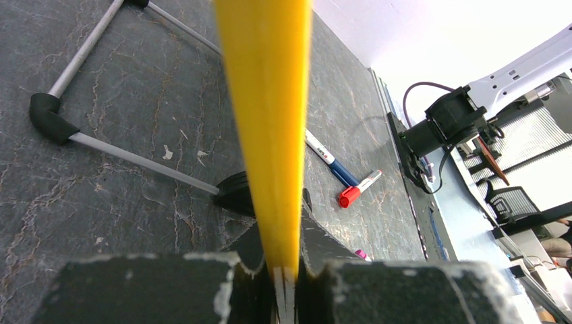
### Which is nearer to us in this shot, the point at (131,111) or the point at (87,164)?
The point at (87,164)

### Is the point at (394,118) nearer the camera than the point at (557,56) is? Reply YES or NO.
NO

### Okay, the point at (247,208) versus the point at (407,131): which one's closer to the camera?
The point at (247,208)

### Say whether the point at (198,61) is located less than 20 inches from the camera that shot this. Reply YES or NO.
YES

